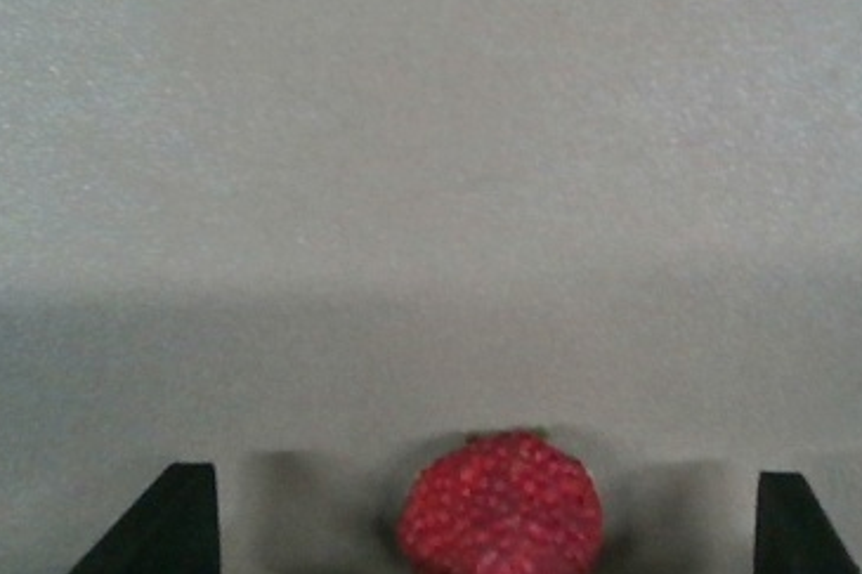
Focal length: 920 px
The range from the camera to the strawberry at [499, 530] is 5.4 inches.
